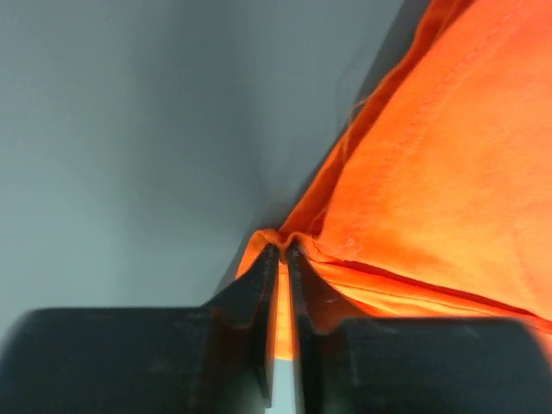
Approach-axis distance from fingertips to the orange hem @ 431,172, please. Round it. 1 cm.
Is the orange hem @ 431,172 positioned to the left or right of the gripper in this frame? Right.
